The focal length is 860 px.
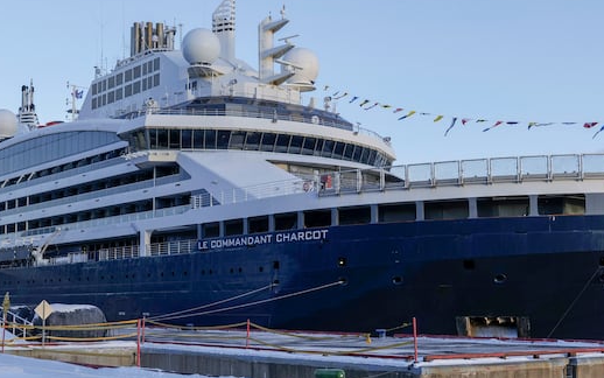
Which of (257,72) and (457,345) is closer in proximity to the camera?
(457,345)

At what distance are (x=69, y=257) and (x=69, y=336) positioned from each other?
45.5 feet

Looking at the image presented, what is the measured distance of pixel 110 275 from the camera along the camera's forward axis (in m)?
38.3

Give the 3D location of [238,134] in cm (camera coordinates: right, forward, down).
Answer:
(-289, 3893, -247)

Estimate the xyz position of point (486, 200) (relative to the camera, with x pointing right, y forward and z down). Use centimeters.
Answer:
(562, 2623, 34)

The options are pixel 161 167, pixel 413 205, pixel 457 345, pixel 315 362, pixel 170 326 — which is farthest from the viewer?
pixel 161 167

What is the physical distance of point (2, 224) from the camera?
53027 millimetres

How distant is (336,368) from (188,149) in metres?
22.4

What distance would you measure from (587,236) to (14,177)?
3940 cm

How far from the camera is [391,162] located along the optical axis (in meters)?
46.8

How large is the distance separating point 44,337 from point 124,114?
23.5 meters

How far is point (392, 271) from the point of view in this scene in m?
26.8

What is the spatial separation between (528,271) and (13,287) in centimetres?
3162

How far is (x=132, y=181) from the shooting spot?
1657 inches

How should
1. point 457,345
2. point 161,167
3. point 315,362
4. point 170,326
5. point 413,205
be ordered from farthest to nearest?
1. point 161,167
2. point 170,326
3. point 413,205
4. point 457,345
5. point 315,362

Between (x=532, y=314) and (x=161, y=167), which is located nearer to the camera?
(x=532, y=314)

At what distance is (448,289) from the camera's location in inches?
1038

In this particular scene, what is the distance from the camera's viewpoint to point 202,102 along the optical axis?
41748mm

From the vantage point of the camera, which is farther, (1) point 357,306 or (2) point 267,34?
(2) point 267,34

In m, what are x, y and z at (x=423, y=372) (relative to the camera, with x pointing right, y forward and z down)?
(2.32, 16.40, 3.49)

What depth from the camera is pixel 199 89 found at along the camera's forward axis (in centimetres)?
4308

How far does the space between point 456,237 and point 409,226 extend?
5.21ft

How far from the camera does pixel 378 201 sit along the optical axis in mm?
27607
